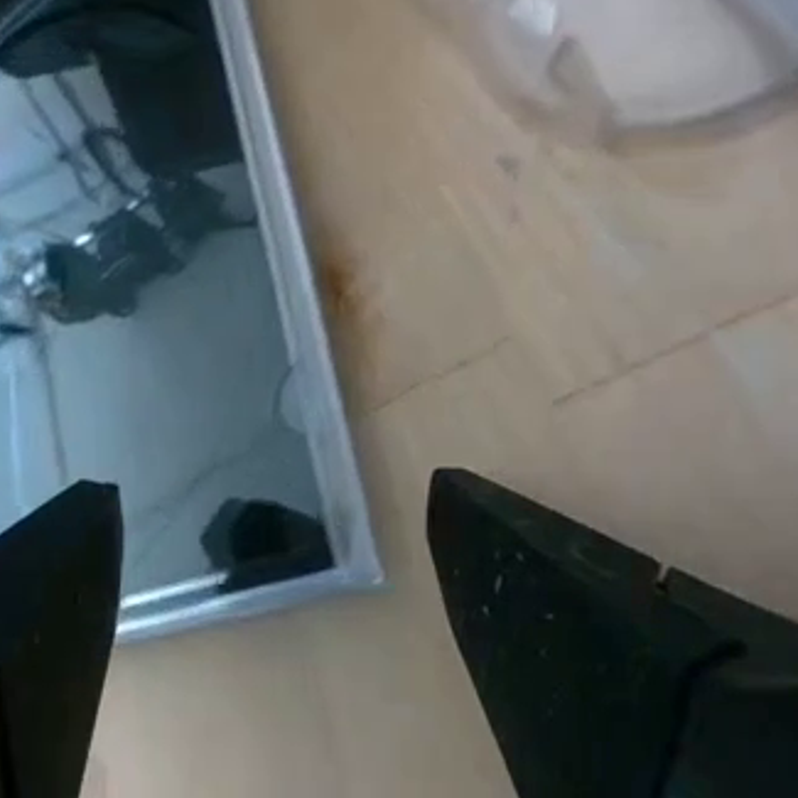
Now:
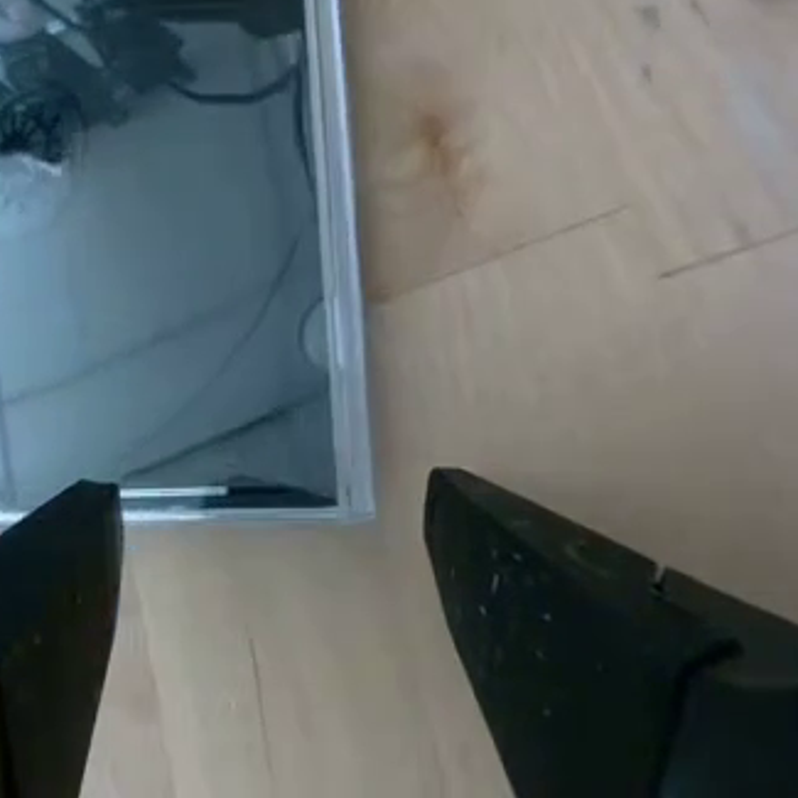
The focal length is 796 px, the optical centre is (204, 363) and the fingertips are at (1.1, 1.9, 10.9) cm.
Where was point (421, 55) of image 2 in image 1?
[320, 214]
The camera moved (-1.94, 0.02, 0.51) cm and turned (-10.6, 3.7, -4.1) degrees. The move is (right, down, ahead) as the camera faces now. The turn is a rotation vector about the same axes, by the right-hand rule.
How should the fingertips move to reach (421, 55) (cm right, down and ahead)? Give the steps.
In image 1: (320, 214)
Lens distortion: small
Without the rotation = (320, 214) rotated by (10.6, -3.7, 4.1) degrees = (289, 64)
Shift in x = 289 − 421 = -132 px
Pixels from centre = 289 − 204 = 85 px
Depth = (focal length × move right − pixels from centre × move ahead) / shift = (796 × (-1.94) − 85 × 0.51) / (-132) = (-1544.24 − 43.35) / (-132) = -1587.59 / (-132) = 12.0 cm
Right of the camera = (x − centre x) × depth / focal length = (421 − 204) × 12.0 / 796 = 3.3 cm
Down from the camera = (y − centre y) × depth / focal length = (55 − 363) × 12.0 / 796 = -4.6 cm
From the fingertips = (right, down, depth) − fingertips = (3.3, -4.6, 12.0) − (1.1, 1.9, 10.9) = (2.2, -6.5, 1.1) cm
Between the fingers? no
